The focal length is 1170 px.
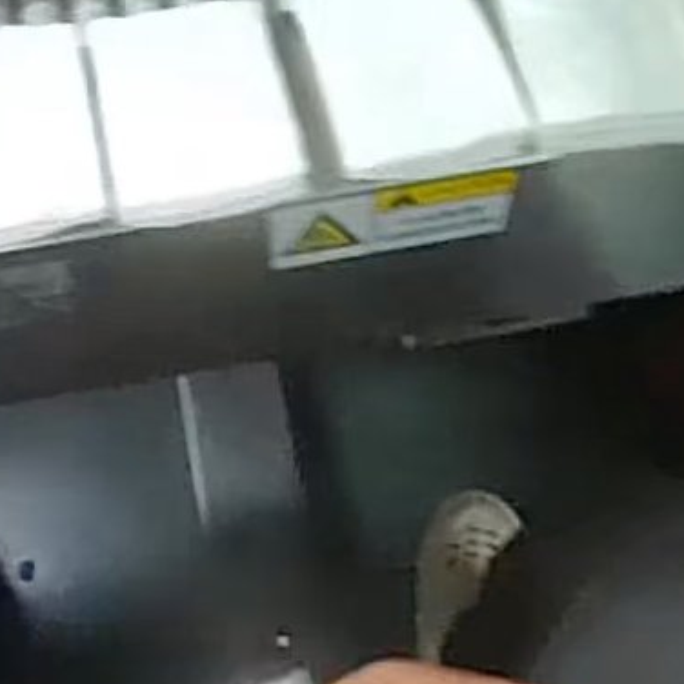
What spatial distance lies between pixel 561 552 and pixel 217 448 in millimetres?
585

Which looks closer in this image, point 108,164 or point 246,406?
point 108,164

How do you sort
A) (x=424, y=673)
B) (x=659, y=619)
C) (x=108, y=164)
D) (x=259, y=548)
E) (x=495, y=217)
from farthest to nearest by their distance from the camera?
1. (x=259, y=548)
2. (x=659, y=619)
3. (x=495, y=217)
4. (x=108, y=164)
5. (x=424, y=673)

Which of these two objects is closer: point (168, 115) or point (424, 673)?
point (424, 673)

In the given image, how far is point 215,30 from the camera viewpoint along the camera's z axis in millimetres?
494

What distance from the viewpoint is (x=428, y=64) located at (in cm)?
48.4

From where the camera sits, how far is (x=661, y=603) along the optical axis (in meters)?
0.678

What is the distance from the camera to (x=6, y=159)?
0.453 metres

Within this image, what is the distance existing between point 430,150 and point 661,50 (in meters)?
0.105

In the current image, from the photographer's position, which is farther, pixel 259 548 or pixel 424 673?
pixel 259 548

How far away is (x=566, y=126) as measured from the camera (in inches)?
18.63

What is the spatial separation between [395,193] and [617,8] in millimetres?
122

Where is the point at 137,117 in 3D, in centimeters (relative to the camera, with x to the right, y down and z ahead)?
(-8.3, -9.1, 46.9)

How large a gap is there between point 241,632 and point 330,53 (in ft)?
2.752

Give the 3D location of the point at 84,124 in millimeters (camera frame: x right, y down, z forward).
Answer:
(-104, -88, 464)

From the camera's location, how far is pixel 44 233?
44.5 centimetres

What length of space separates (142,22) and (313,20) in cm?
7.5

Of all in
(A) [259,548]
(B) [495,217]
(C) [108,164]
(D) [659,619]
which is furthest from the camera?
(A) [259,548]

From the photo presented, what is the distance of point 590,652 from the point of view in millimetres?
677

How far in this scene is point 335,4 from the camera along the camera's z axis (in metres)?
0.498

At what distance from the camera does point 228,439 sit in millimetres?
1238

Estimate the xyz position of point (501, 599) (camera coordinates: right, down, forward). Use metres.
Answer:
(0.095, 0.154, 0.744)
